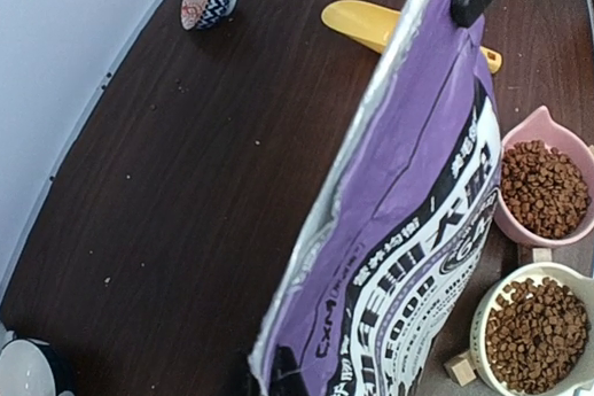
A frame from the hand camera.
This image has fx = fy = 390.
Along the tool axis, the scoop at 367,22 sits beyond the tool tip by 403mm.
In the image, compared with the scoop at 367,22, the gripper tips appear lower.
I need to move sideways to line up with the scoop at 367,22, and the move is 125mm right.
